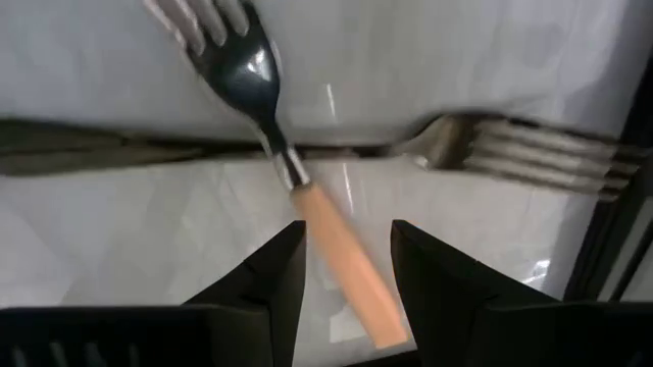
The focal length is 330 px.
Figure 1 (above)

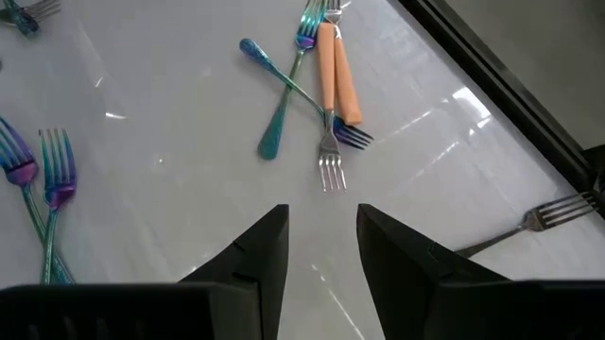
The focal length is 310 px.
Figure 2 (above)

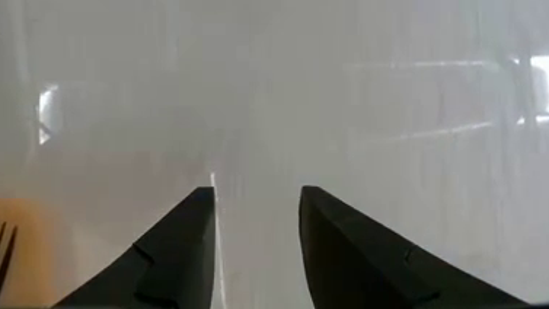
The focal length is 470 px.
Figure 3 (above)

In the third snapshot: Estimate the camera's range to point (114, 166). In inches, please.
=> About 10.1 inches.
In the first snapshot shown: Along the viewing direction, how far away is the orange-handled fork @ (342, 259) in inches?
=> About 5.9 inches.
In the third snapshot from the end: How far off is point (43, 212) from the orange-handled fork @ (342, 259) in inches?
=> About 4.6 inches.
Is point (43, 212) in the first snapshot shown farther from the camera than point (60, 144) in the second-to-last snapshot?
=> No.
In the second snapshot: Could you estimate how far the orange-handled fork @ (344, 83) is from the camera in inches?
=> About 13.2 inches.
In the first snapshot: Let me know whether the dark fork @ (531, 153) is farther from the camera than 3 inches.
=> Yes.
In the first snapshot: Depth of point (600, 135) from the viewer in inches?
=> About 5.2 inches.
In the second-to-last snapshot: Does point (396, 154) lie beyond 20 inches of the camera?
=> No.
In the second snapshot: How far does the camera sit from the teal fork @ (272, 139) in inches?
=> About 12.3 inches.
